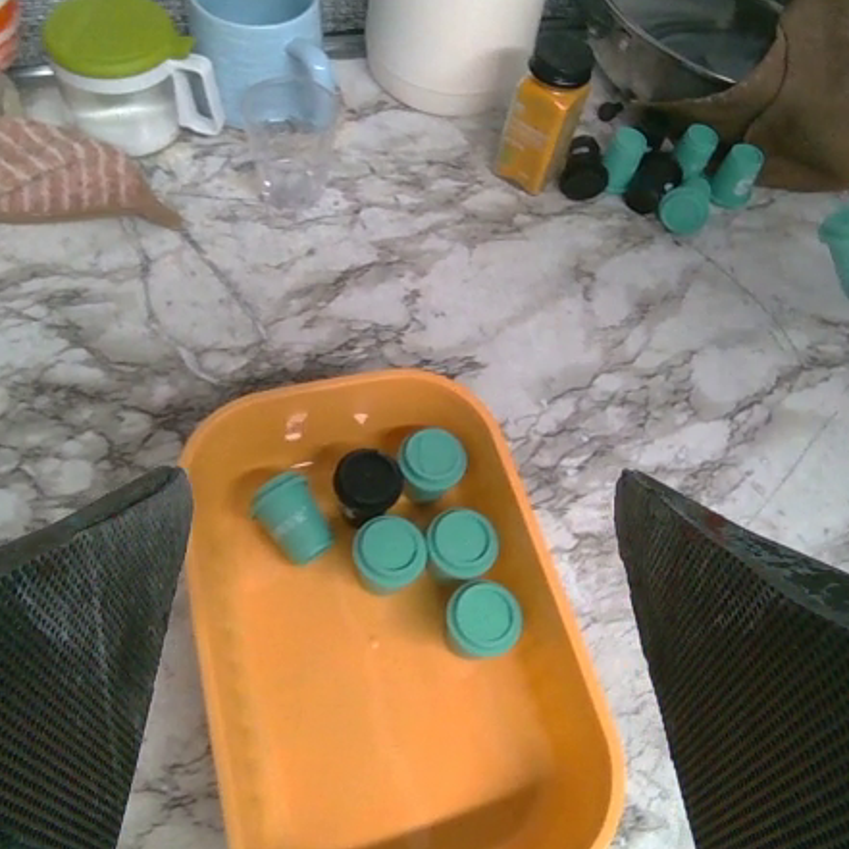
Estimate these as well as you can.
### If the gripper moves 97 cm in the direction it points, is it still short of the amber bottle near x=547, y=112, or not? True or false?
False

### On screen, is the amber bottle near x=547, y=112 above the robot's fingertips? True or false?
True

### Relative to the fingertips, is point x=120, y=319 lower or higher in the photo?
Higher

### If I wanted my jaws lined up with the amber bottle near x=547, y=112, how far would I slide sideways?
Right by 10.2 cm

